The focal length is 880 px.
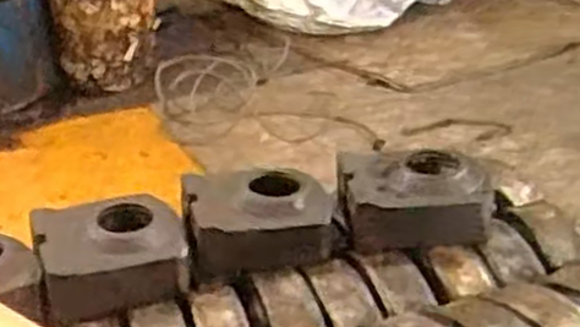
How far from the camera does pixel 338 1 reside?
2.819 meters

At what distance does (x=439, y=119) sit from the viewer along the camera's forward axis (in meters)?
2.145

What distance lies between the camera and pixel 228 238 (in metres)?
1.122

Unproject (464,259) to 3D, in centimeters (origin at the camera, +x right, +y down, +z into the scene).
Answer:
(21.6, 11.8, 116.3)

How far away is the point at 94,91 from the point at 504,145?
3.850 ft

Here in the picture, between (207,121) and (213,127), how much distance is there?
82mm

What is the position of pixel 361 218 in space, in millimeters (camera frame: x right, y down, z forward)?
(90, 70, 1178)

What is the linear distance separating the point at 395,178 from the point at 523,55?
1.403 meters

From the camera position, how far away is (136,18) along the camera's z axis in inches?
100.33

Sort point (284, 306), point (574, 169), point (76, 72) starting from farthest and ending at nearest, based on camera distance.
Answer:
1. point (76, 72)
2. point (574, 169)
3. point (284, 306)

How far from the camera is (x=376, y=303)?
3.604ft

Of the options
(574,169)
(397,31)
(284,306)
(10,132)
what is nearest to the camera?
(284,306)

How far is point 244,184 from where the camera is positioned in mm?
1191

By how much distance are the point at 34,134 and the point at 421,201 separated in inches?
53.13

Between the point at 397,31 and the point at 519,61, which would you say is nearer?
the point at 519,61

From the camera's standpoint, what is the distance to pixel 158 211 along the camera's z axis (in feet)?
3.789

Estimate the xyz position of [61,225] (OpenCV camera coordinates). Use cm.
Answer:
(-29.0, 8.0, 109.9)

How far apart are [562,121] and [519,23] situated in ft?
2.641

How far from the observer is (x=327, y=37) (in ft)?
9.534

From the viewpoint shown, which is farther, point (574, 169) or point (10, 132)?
point (10, 132)

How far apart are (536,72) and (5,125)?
55.42 inches

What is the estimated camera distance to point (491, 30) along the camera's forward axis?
2.757 m

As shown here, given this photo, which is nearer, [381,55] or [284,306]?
[284,306]
